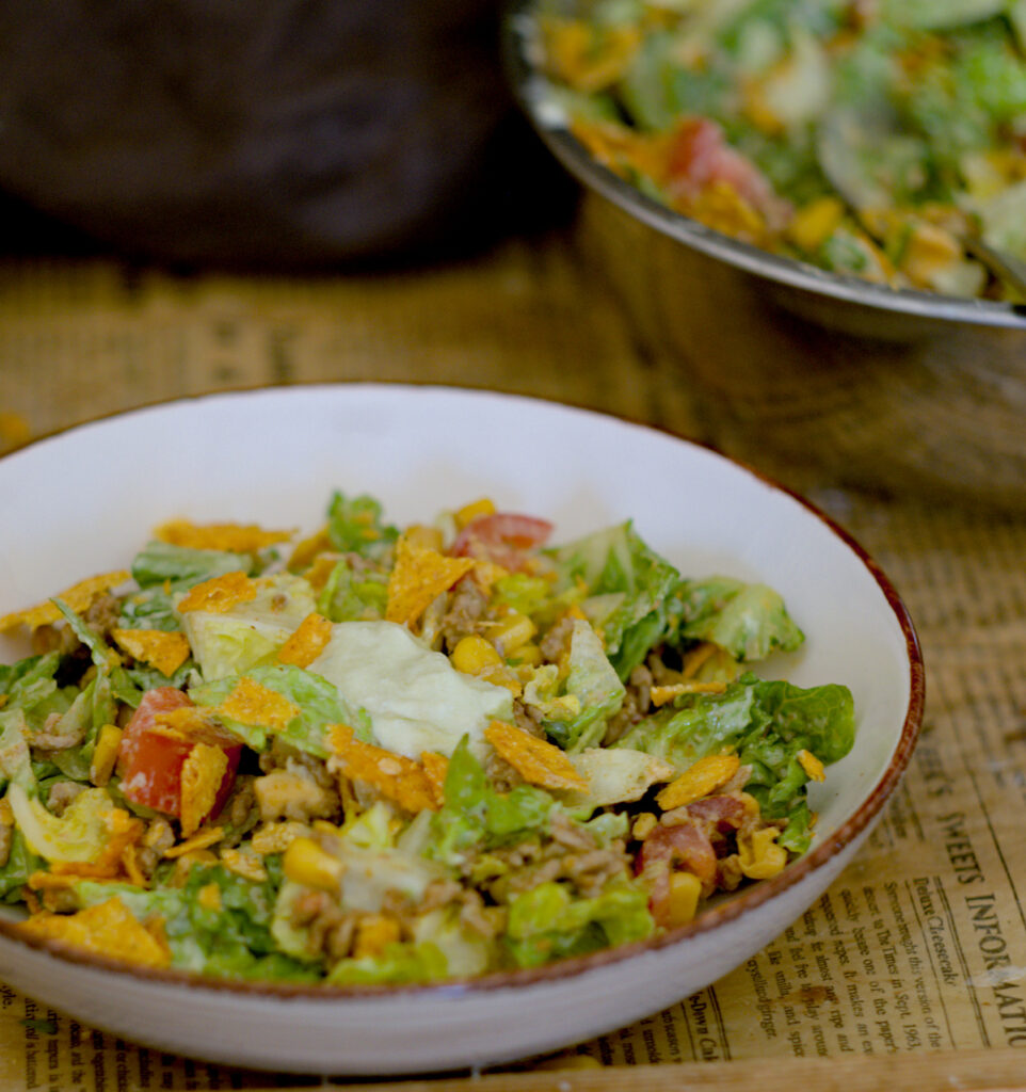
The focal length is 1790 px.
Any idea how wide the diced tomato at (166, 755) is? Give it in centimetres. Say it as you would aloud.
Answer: Two centimetres
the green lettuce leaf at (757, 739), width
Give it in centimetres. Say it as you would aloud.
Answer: Four centimetres
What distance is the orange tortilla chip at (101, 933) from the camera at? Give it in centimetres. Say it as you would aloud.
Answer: Thirty centimetres
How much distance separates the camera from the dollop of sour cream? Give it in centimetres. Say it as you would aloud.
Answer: Thirty-three centimetres
